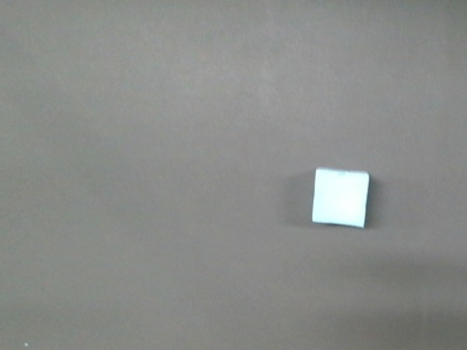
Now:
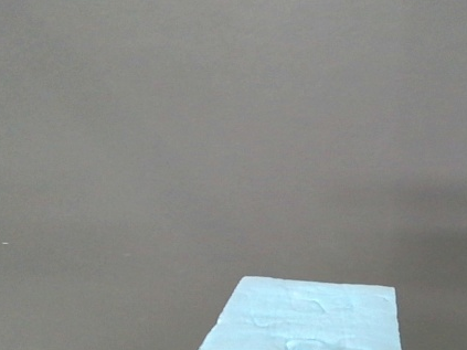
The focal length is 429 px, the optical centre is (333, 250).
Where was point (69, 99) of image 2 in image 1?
[111, 206]
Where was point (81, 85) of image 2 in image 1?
[125, 193]
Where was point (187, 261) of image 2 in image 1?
out of view
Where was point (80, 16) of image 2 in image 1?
[133, 132]
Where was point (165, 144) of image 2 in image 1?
[202, 247]
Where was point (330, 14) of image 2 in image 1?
[367, 133]
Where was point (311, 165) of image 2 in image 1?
[346, 267]
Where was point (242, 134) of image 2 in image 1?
[279, 238]
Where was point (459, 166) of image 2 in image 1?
out of view
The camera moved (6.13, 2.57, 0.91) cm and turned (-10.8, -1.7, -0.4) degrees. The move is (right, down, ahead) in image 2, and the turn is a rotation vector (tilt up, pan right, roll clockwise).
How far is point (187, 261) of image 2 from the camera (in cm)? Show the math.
In image 1: out of view, so can't triangulate
Depth by eye ≈ 61.7 cm
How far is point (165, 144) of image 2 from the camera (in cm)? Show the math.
In image 1: (202, 247)
Lens distortion: small
Corrected for the turn = (202, 247) rotated by (10.8, 1.7, 0.4) degrees = (214, 165)
Shift in x = 214 − 165 = 49 px
Pixels from centre = 214 − 333 = -119 px
Depth = (focal length × move right − pixels from centre × move ahead) ÷ shift = (429 × 6.13 − (-119) × 0.91) ÷ 49 = (2629.77 − (-108.29)) ÷ 49 = 2738.06 ÷ 49 = 55.9 cm
